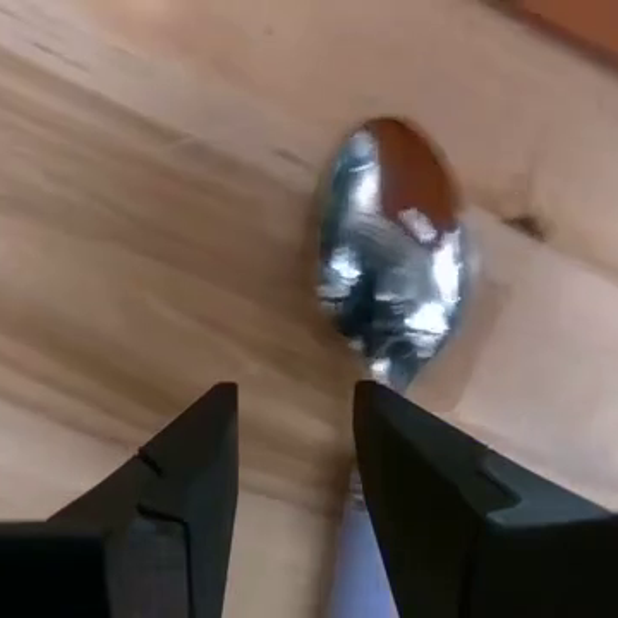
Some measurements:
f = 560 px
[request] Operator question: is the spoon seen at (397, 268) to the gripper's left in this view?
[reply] no
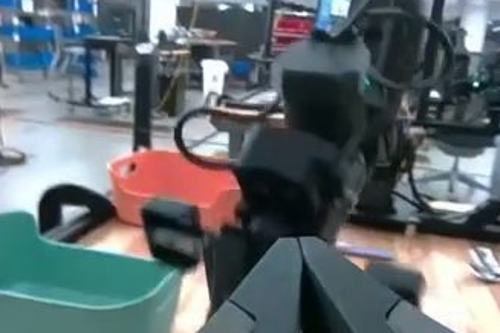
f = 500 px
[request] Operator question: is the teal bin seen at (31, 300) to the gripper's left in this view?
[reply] yes
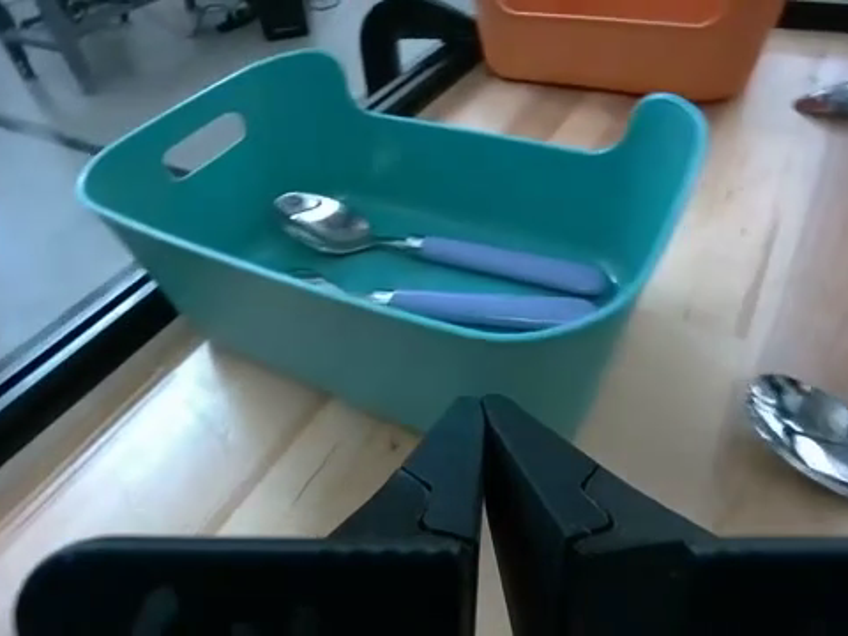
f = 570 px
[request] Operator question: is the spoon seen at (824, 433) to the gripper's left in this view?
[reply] no
